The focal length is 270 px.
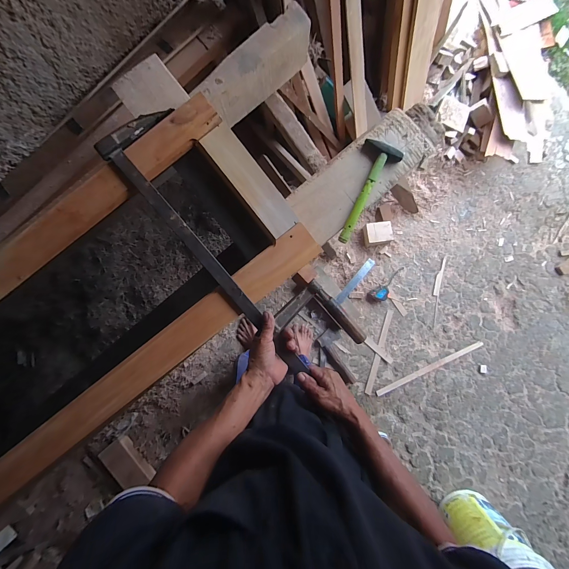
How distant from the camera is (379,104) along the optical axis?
119.0 centimetres

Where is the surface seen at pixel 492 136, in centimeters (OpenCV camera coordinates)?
(89.2, -63.5, 117.5)

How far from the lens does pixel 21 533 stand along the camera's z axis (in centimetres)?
121.4

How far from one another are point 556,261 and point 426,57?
3.581ft

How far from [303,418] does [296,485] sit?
7.32 inches

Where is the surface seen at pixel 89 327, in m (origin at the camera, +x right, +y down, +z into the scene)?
(-0.770, 0.169, 1.083)

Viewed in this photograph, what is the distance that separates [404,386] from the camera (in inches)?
51.62

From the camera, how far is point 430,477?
130.3 cm

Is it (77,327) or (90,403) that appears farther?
(77,327)

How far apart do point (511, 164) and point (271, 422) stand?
1.59m

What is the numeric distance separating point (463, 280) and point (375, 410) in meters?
0.75

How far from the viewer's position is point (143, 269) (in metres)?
1.13

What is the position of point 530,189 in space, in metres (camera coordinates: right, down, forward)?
(1.171, -0.451, 1.306)

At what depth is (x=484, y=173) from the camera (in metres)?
1.30

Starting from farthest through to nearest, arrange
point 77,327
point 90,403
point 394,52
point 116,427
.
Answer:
point 116,427
point 77,327
point 394,52
point 90,403

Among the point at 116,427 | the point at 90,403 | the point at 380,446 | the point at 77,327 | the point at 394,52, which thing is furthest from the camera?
the point at 116,427

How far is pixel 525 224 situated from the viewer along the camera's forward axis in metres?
1.31

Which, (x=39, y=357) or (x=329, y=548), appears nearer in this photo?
(x=329, y=548)

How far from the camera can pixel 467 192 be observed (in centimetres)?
130.5

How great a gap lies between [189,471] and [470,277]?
4.628 ft

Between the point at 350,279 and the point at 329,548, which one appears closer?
the point at 329,548

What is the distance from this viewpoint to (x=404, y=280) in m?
1.32

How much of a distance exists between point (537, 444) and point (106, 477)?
79.67 inches
